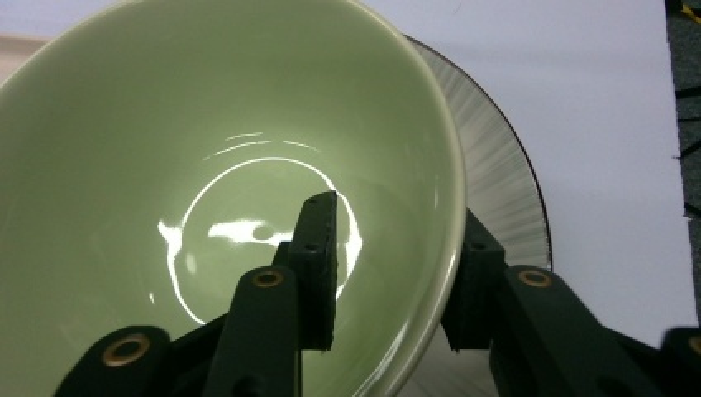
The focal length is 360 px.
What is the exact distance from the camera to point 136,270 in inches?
4.13

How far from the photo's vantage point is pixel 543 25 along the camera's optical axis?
0.164 m

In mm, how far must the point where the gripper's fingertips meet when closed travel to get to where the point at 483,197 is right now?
38

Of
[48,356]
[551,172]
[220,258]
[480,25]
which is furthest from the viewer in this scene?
[480,25]

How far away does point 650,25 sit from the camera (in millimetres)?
158

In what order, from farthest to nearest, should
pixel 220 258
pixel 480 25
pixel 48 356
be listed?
pixel 480 25 > pixel 220 258 > pixel 48 356

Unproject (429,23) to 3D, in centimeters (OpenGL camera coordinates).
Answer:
(3.8, 8.4, -17.2)

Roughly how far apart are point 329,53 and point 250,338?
0.263 feet

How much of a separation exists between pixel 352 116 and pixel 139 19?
6.5 cm

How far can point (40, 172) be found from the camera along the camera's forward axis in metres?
0.100

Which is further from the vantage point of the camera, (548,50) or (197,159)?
(548,50)

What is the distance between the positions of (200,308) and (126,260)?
0.084 ft

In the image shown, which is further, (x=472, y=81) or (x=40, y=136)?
(x=472, y=81)

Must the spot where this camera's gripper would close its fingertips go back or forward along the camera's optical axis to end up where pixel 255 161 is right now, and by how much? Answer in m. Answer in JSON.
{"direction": "forward", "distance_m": 0.022}

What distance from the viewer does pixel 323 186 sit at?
121mm

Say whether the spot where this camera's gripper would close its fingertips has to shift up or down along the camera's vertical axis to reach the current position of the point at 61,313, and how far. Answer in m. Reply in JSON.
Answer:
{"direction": "down", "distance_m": 0.025}

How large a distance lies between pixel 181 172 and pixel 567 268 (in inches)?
5.60

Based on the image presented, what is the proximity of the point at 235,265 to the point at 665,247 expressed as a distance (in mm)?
147

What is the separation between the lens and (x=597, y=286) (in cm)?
12.3

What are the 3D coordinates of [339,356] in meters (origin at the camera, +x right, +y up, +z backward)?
(-0.003, -0.048, -0.109)

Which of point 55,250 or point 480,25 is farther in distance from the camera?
point 480,25

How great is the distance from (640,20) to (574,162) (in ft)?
0.262

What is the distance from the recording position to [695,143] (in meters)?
0.699

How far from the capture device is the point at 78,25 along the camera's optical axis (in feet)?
0.310

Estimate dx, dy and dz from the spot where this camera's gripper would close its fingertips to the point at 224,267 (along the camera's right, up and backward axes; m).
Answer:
(-0.048, -0.015, 0.000)

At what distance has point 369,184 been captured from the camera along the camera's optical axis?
117mm

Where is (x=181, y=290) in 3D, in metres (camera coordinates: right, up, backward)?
(-0.051, -0.028, -0.109)
